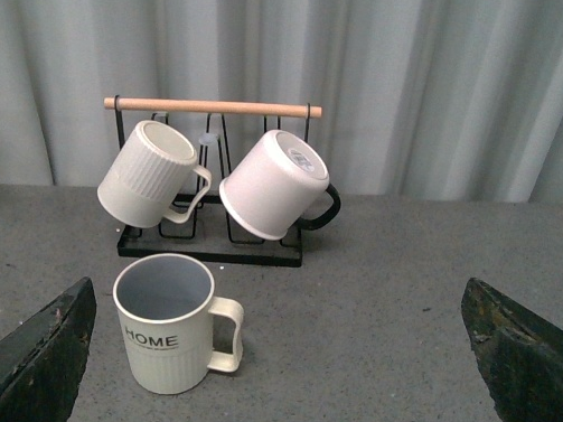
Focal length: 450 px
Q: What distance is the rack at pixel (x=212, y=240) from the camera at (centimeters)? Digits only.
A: 57.9
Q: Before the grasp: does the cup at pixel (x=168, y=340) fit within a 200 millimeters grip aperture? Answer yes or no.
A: yes
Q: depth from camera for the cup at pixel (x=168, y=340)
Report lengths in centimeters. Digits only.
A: 34.7
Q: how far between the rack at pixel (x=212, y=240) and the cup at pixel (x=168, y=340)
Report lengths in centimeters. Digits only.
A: 23.9
